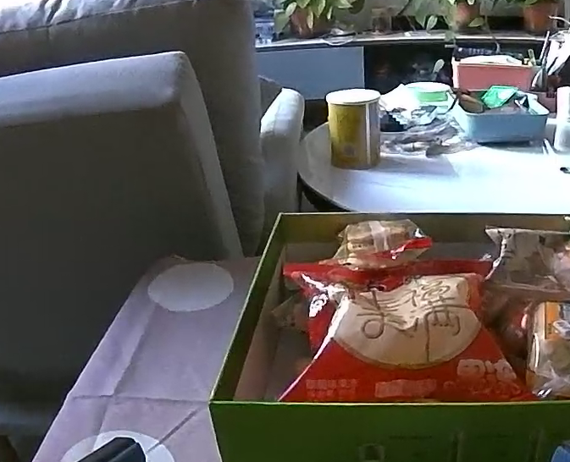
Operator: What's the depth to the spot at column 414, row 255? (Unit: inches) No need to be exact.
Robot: approximately 14 inches
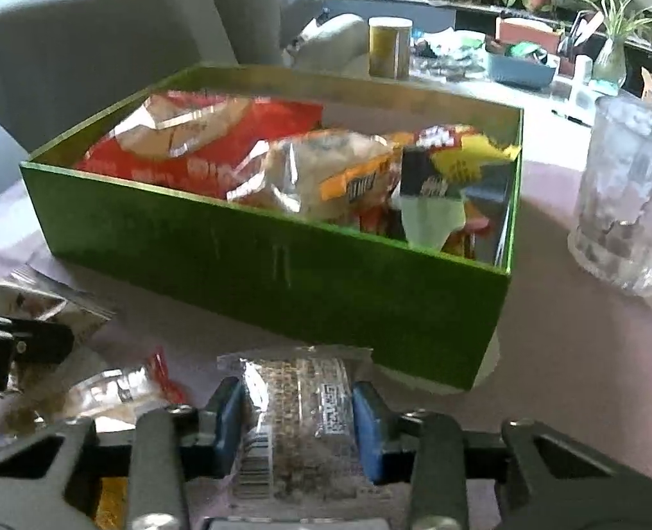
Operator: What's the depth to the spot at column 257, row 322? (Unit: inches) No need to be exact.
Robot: approximately 9 inches
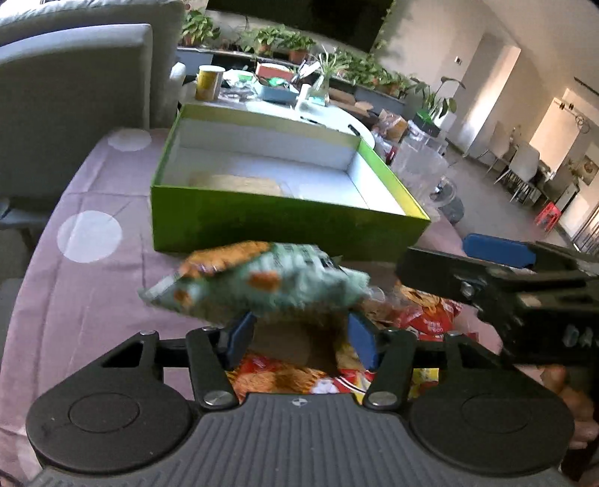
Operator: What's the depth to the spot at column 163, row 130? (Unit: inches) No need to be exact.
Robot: approximately 15 inches
